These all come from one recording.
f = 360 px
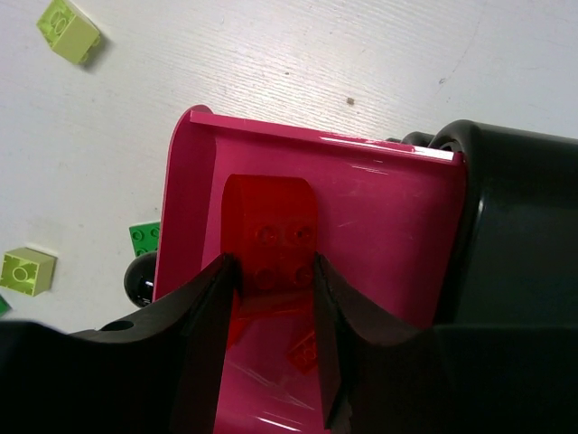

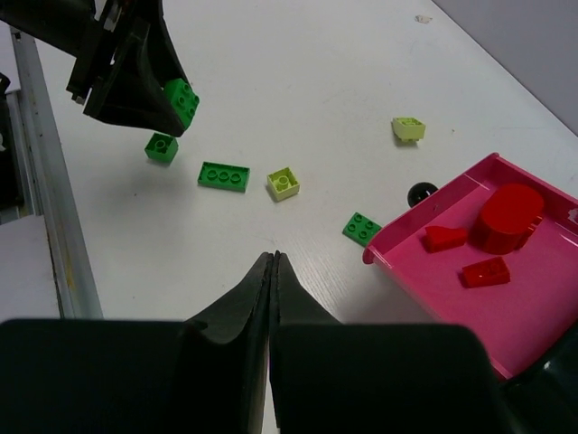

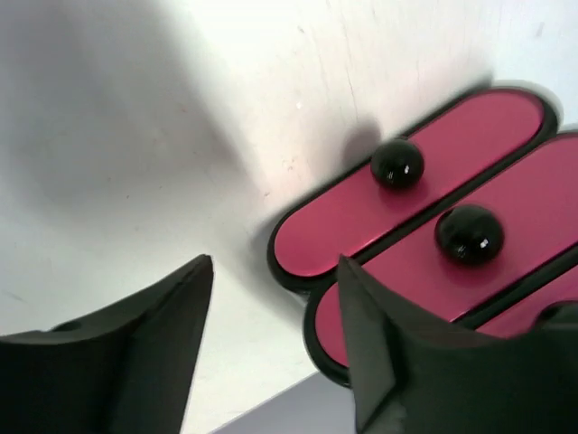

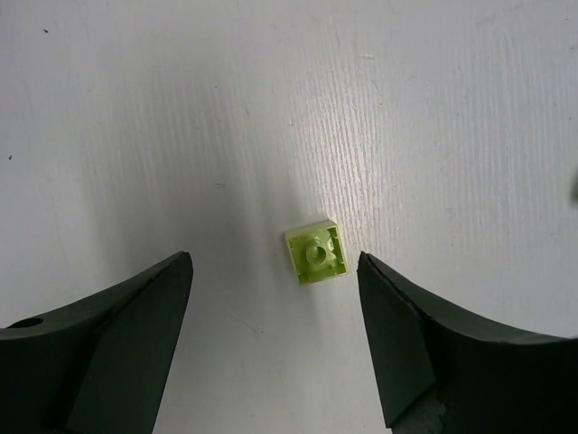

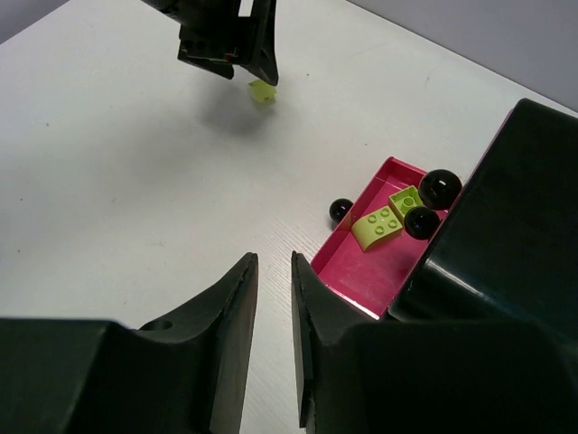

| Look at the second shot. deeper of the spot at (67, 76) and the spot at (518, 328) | spot at (67, 76) |
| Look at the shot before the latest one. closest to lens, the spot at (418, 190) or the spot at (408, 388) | spot at (408, 388) |
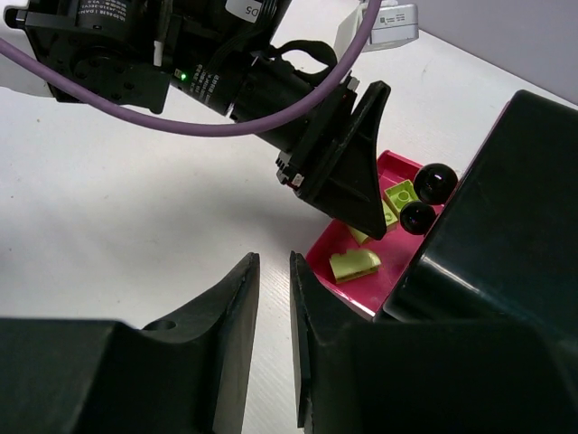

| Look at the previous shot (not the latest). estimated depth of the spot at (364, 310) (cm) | 37 |
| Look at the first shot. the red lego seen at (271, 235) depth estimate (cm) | 14 |
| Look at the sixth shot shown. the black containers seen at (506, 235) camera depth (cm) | 20 |
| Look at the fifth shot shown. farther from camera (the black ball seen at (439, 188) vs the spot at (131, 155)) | spot at (131, 155) |
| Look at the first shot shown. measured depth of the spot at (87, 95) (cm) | 29 |
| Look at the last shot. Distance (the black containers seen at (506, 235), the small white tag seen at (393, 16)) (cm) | 17 |
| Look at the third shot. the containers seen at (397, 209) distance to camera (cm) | 20 |
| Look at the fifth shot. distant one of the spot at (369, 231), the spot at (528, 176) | spot at (369, 231) |
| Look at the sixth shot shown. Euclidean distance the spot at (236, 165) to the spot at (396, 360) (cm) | 45 |
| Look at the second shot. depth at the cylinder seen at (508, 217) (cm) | 30 |
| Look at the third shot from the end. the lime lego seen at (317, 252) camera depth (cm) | 22 |
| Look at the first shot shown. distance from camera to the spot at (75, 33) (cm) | 26 |
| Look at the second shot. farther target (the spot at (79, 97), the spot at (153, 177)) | spot at (153, 177) |
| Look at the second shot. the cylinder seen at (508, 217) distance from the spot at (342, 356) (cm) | 32 |
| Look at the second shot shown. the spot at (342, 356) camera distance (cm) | 3 |
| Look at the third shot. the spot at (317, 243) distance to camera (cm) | 21 |
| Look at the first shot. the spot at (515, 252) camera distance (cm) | 12 |
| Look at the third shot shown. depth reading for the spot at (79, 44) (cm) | 14 |
